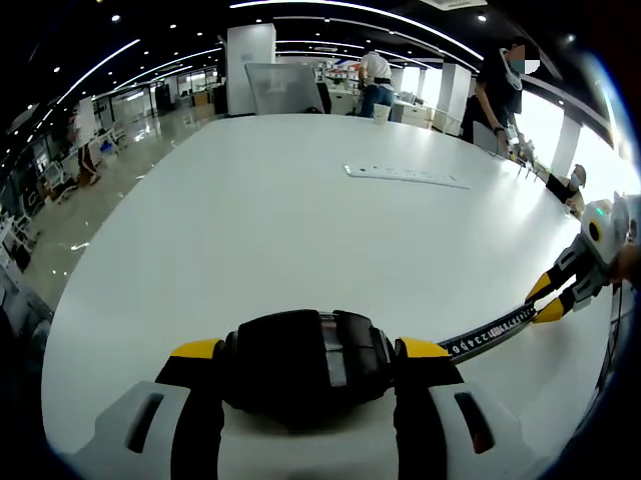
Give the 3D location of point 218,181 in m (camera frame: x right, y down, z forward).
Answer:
(-0.167, -0.101, 0.327)

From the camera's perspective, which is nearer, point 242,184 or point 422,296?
point 422,296

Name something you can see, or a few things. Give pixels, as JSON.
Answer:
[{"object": "tape measure", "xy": [491, 335]}]

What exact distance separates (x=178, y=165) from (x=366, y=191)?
420 millimetres

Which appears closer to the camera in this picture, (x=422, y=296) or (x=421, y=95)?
(x=422, y=296)

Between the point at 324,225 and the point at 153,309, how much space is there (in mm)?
215

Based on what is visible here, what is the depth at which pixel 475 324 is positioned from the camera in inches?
6.15

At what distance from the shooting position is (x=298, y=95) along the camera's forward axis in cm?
95.2

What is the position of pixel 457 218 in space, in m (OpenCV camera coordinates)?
(0.232, -0.035, 0.286)

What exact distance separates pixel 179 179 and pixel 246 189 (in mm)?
171

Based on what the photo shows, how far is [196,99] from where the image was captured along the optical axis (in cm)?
398.6

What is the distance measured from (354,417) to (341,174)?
34.7cm

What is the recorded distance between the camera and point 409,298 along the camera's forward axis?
183mm

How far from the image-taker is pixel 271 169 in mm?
360

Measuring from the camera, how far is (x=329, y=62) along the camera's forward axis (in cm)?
429.4

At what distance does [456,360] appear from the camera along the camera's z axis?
0.130 metres

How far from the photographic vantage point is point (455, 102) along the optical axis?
12.918ft

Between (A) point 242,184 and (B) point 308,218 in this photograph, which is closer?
(B) point 308,218
